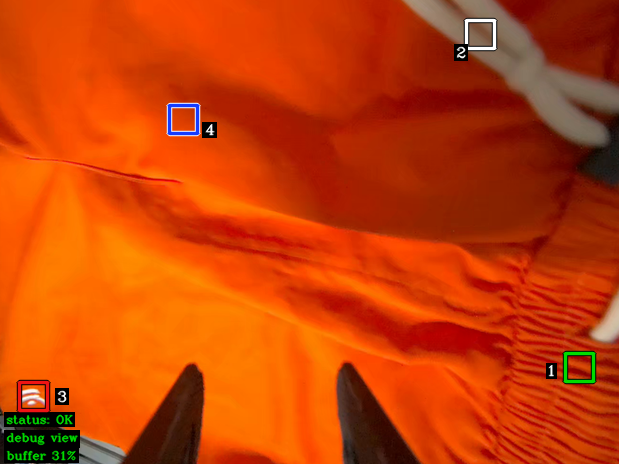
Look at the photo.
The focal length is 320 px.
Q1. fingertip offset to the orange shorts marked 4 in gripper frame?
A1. 31 mm left, 56 mm up, 69 mm forward

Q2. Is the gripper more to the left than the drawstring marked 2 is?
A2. Yes

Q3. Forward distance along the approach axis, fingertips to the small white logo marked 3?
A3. 139 mm

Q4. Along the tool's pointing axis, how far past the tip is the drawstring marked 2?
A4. 39 mm

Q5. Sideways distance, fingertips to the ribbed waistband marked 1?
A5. 110 mm right

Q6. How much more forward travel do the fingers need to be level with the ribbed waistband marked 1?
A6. 11 mm

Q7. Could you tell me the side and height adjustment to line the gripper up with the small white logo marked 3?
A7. 227 mm left, 220 mm down

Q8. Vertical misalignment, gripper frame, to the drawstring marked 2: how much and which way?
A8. 86 mm up

